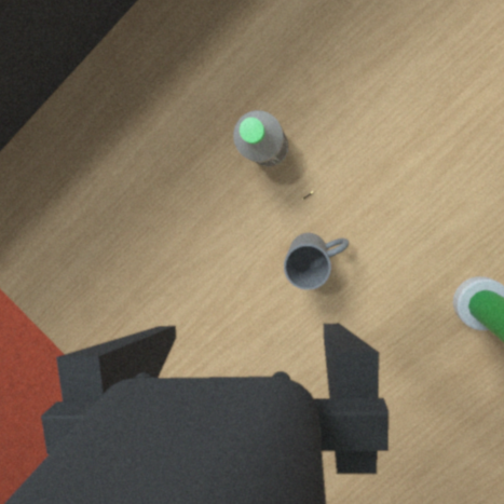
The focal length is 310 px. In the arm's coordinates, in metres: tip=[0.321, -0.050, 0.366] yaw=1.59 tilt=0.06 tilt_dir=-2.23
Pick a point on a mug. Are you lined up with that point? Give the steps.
Mug: at (311, 260)
Going straight down, the gripper lands at: (298, 223)
Offset right in the image ~ 0.022 m
Offset up in the image ~ -0.066 m
Image right, in the arm's axes = (cos(yaw), sin(yaw)) = (cos(1.59), sin(1.59)) = (-0.019, 1.000)
Image up, in the arm's axes = (-sin(yaw), cos(yaw)) = (-1.000, -0.019)
Move = offset right * image right + offset up * image up = 0.022 * (-0.019, 1.000) + (-0.066) * (-1.000, -0.019) = (0.066, 0.023) m
New position = tip + move = (0.321, -0.050) + (0.066, 0.023) = (0.387, -0.027) m
Length of the move = sqrt(0.066**2 + 0.023**2) = 0.070 m
Lined up (within 0.02 m)? 0.070 >= 0.02, so no
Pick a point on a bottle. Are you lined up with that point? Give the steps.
Bottle: at (260, 138)
Going straight down, the gripper lands at: (298, 223)
Offset right in the image ~ -0.037 m
Offset up in the image ~ 0.123 m
Image right, in the arm's axes = (cos(yaw), sin(yaw)) = (cos(1.59), sin(1.59)) = (-0.019, 1.000)
Image up, in the arm's axes = (-sin(yaw), cos(yaw)) = (-1.000, -0.019)
Move = offset right * image right + offset up * image up = -0.037 * (-0.019, 1.000) + 0.123 * (-1.000, -0.019) = (-0.122, -0.039) m
New position = tip + move = (0.321, -0.050) + (-0.122, -0.039) = (0.199, -0.089) m
Length of the move = sqrt((-0.122)**2 + (-0.039)**2) = 0.128 m
Lined up (within 0.02 m)? 0.128 >= 0.02, so no
